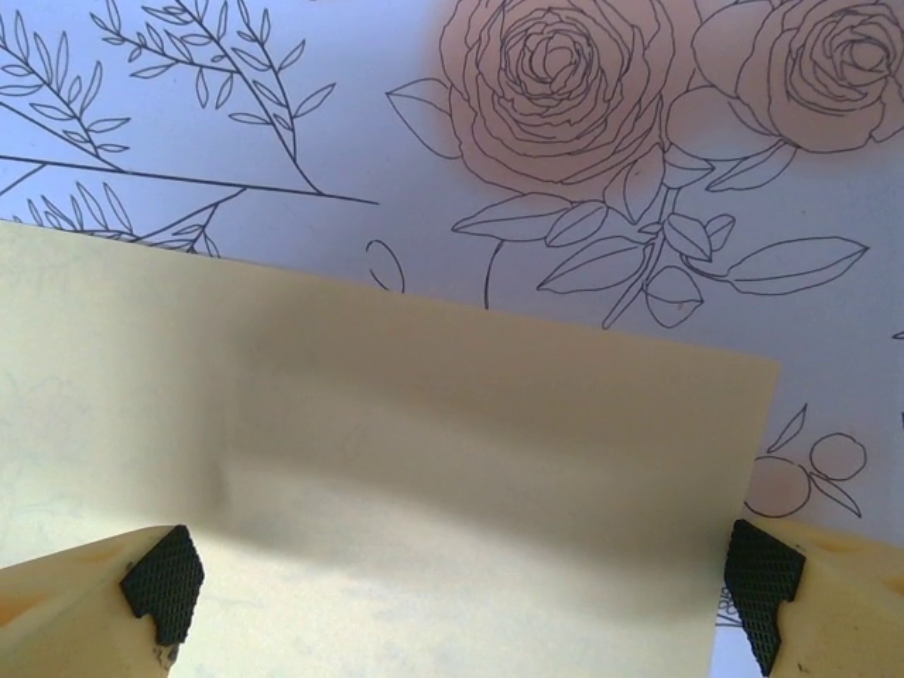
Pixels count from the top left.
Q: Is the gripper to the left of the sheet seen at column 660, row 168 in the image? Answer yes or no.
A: yes
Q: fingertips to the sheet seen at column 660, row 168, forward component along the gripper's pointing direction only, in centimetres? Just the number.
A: 2.1
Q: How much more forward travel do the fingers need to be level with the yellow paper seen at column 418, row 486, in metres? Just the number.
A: 0.010
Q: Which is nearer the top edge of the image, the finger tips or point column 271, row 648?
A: the finger tips
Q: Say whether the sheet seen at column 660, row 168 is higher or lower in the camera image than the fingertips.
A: higher
